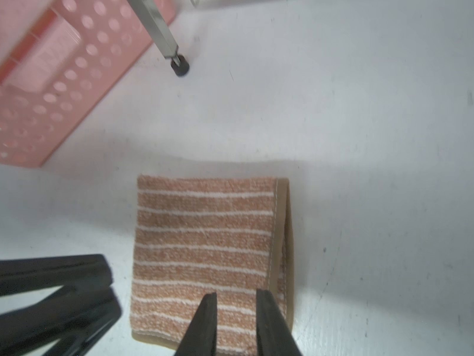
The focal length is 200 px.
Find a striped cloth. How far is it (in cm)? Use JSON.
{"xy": [214, 242], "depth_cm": 16.3}
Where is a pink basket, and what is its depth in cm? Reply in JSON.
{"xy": [25, 61], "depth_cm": 15.8}
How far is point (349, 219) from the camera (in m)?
0.144
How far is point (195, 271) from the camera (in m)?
0.164
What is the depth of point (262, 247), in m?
0.150
